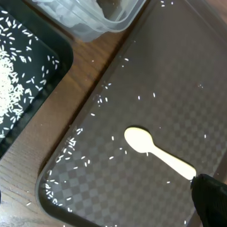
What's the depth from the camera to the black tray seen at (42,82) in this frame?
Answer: around 27.2 cm
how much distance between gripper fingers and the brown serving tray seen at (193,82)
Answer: around 32.2 cm
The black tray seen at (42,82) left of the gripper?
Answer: yes
